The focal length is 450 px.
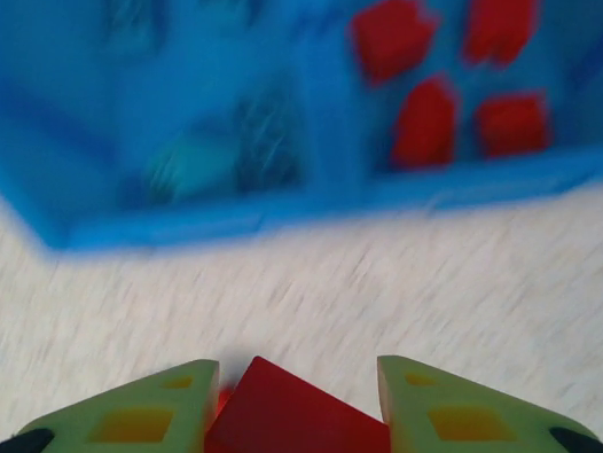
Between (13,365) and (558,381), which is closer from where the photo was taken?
(558,381)

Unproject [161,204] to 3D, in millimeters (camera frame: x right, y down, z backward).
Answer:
(-80, -12, -254)

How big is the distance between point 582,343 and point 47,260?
12.54 inches

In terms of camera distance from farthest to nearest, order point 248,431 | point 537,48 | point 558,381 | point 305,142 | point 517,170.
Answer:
point 537,48 → point 558,381 → point 517,170 → point 305,142 → point 248,431

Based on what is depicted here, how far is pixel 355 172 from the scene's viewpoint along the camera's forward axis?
19.2 centimetres

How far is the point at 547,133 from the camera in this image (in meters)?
0.24

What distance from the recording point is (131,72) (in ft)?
0.97

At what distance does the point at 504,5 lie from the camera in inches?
9.58

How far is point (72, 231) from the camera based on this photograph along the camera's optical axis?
224mm

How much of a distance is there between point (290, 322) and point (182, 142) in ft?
0.39

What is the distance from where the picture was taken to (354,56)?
262mm

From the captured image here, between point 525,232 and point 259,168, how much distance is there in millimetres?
155

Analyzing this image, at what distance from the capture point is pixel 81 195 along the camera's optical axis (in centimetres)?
24.2

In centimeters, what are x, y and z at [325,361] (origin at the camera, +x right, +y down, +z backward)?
(1.3, 7.6, -25.5)

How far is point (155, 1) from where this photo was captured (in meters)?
0.30

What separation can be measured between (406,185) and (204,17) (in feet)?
0.62

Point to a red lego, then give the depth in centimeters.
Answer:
(296, 423), 8.0 centimeters

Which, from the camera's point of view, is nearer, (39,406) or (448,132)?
(448,132)
